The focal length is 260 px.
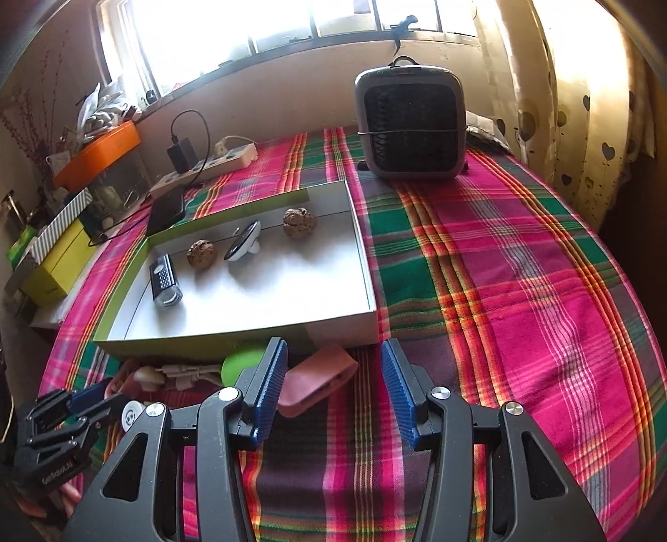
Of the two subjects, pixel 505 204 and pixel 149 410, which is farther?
pixel 505 204

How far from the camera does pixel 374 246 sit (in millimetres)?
212

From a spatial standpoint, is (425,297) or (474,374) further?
(425,297)

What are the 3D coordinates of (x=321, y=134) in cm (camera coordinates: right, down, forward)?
(-2.1, -30.3, 47.1)

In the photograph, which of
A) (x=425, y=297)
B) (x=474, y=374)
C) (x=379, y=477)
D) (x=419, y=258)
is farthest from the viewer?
(x=419, y=258)

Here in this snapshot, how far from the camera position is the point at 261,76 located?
0.420 metres

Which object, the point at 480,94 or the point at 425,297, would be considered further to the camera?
the point at 480,94

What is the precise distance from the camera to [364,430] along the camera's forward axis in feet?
0.392

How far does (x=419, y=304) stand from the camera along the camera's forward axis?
0.165 metres

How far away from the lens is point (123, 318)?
197 millimetres

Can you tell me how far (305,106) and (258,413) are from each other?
0.595 metres

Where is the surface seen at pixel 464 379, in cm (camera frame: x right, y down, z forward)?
(7.6, 5.7, 12.5)

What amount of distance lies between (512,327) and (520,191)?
7.79 inches

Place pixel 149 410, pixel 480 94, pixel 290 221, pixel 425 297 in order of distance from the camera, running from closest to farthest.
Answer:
pixel 149 410, pixel 425 297, pixel 290 221, pixel 480 94

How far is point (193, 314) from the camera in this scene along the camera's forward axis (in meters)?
0.198

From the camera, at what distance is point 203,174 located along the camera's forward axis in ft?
1.386

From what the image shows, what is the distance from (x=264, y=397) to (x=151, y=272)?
216 millimetres

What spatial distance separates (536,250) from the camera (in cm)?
17.2

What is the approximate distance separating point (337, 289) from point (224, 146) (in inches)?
18.21

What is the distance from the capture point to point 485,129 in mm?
307

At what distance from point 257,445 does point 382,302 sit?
0.417 feet

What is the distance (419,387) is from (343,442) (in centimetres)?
6.7

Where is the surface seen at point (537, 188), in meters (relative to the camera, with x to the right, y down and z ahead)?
(0.263, -0.118, 0.234)
